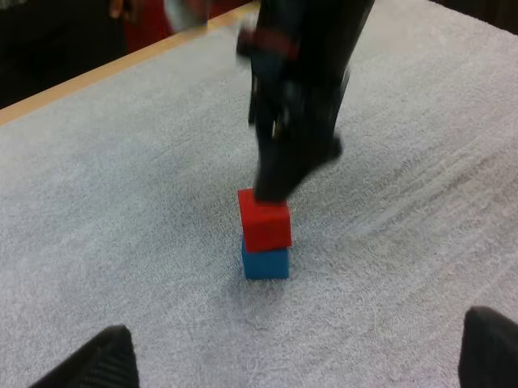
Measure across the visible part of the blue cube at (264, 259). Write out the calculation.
True size ~ 4.0 cm
Edge pixels: (241, 259), (288, 259)
Apparent size = 288 - 241 = 47 px
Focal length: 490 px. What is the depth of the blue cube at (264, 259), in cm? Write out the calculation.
Distance = focal length * true size / apparent size = 490 * 4.0 / 47 = 41.7 cm
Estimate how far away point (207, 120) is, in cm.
59.4
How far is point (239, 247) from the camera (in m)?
0.461
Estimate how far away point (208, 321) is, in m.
0.413
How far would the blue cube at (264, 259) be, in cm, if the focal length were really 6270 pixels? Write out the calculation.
Distance = focal length * true size / apparent size = 6270 * 4.0 / 47 = 533.6 cm
